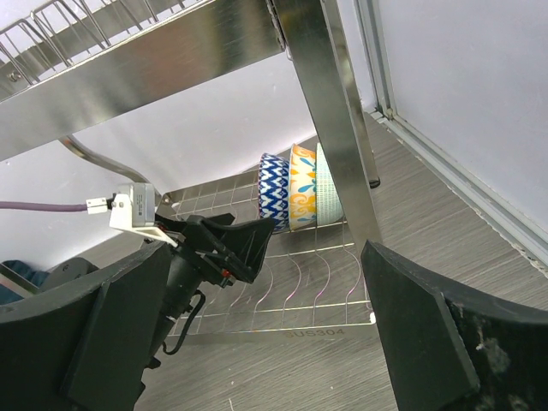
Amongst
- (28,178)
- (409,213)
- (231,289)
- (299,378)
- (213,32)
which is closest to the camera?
(213,32)

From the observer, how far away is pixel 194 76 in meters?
0.17

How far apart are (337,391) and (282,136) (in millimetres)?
503

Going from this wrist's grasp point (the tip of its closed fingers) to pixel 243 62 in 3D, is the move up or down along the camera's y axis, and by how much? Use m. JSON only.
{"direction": "up", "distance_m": 0.087}

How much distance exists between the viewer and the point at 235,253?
0.36m

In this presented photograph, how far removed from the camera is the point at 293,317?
439 millimetres

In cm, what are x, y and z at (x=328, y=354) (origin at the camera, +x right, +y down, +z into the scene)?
(6.8, 16.8, 38.8)

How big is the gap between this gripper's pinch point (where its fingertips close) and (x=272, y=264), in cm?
36.8

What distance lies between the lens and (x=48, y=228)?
0.72 m

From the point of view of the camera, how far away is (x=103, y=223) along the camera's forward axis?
74.9cm

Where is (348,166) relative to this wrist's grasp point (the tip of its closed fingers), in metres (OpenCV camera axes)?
(0.047, -0.042, 0.043)

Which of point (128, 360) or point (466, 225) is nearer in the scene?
point (128, 360)

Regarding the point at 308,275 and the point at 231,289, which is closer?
the point at 308,275

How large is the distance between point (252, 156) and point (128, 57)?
572 mm

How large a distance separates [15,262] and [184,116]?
515 mm

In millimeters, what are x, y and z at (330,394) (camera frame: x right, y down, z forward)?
(66, 199, 359)

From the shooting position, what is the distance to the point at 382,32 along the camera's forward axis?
598 mm

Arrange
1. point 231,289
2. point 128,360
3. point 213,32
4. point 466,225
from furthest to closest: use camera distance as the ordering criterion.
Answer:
point 231,289 > point 466,225 > point 213,32 > point 128,360

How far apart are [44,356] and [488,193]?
57.5 centimetres

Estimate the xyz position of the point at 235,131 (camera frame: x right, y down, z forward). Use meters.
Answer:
(-0.069, -0.159, 0.686)

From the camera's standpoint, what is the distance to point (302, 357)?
1.306 feet

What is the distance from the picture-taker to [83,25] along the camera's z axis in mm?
378

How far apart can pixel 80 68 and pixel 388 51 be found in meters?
0.59

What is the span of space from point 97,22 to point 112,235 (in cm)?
48.9

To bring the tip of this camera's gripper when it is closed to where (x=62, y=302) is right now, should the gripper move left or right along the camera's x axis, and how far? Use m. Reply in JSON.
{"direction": "left", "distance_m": 0.048}

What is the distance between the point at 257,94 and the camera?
64.9cm

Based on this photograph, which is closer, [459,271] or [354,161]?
[354,161]
